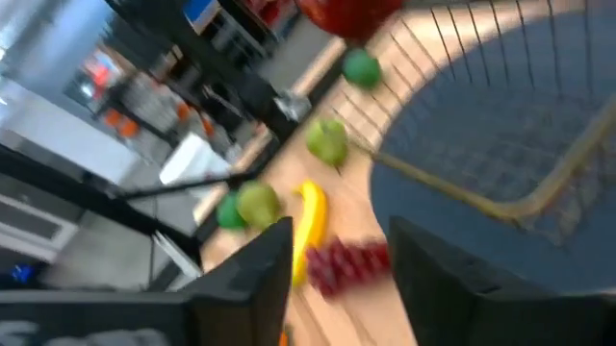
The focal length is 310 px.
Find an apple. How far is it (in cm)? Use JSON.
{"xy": [325, 134], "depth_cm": 53.5}
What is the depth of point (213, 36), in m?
3.976
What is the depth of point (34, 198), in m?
4.841
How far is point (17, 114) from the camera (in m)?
4.515
